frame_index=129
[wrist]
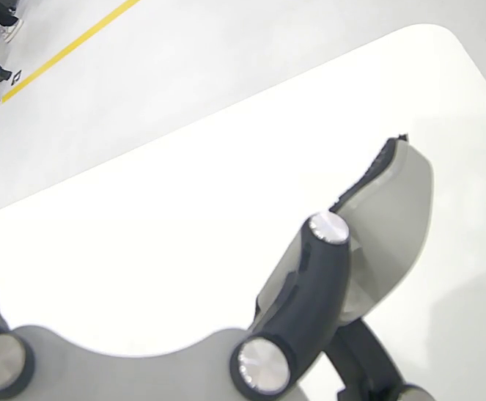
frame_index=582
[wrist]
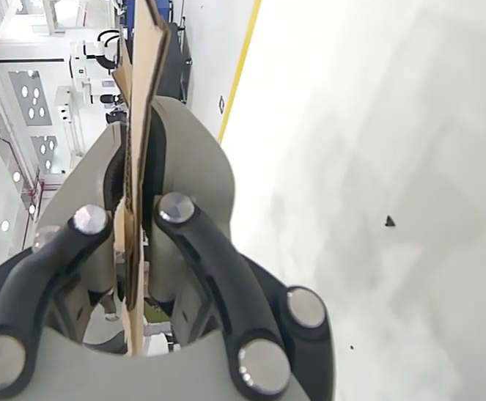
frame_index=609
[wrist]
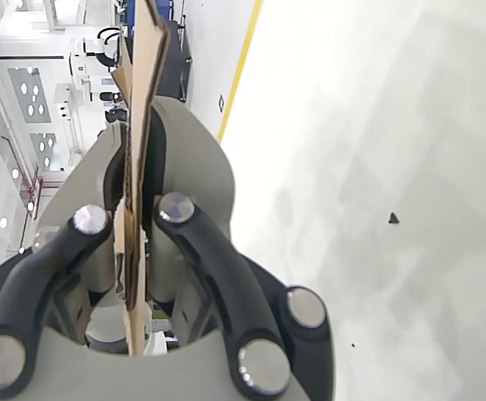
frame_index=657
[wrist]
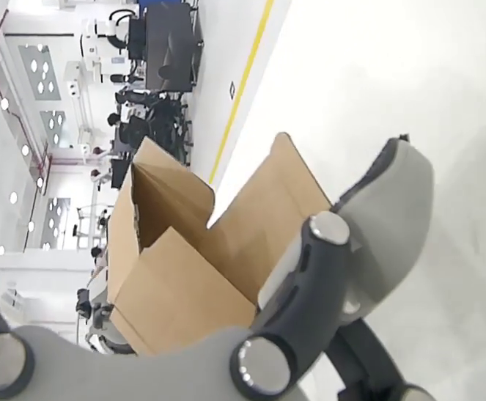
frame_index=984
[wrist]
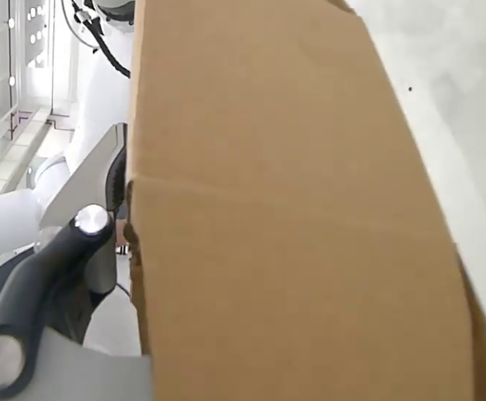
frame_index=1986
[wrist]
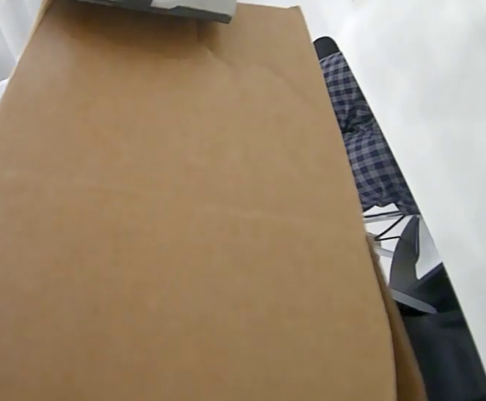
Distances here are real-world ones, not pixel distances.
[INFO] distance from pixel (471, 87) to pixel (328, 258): 25.6 centimetres
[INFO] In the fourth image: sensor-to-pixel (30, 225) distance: 671.4 centimetres
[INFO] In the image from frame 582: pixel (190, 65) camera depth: 350.0 centimetres
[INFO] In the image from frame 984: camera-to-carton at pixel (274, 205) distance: 7.0 centimetres
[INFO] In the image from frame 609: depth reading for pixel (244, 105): 50.0 centimetres
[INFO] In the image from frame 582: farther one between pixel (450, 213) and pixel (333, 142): pixel (333, 142)
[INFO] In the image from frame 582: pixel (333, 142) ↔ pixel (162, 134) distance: 23.4 centimetres
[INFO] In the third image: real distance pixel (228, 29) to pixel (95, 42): 145.7 centimetres
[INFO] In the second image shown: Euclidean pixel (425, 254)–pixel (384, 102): 9.6 centimetres
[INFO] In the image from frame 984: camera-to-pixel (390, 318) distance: 7.6 centimetres
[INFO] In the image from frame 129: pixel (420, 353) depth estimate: 26.1 centimetres
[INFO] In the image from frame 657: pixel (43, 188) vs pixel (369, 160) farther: pixel (43, 188)
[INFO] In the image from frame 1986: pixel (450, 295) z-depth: 75.2 centimetres
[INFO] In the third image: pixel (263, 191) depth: 46.5 centimetres
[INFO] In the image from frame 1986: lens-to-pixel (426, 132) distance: 32.7 centimetres
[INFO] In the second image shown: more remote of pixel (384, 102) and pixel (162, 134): pixel (384, 102)
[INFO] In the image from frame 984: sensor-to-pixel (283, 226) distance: 6.9 centimetres
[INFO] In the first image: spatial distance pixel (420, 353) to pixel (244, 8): 136.1 centimetres
